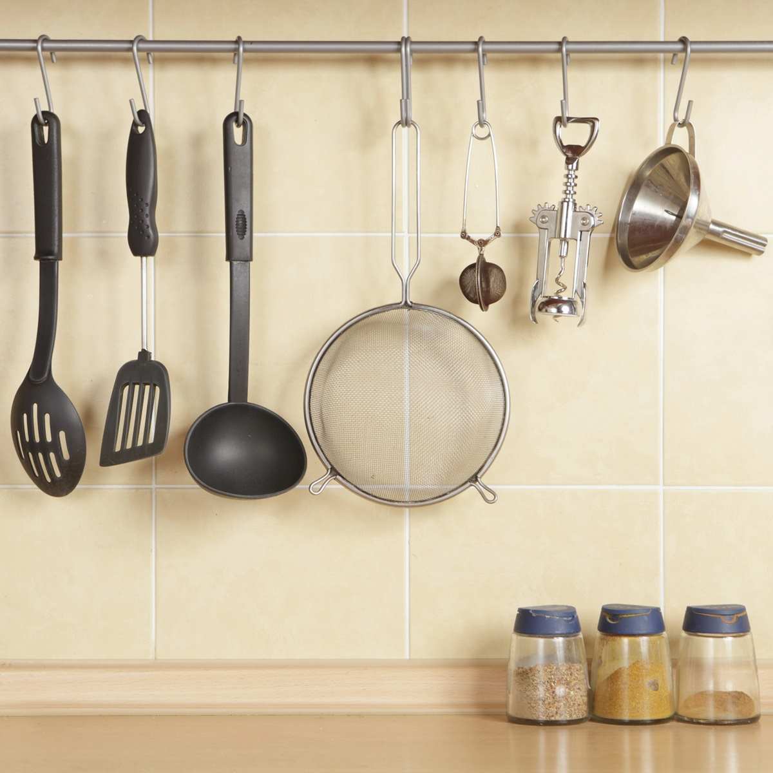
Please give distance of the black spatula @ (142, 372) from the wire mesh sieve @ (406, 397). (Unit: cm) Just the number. 21.2
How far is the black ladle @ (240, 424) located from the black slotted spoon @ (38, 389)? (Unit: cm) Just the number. 16.2
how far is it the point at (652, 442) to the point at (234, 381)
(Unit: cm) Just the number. 34.3
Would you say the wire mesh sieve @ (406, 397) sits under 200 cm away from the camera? Yep.
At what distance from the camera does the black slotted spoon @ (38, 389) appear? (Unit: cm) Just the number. 108.7
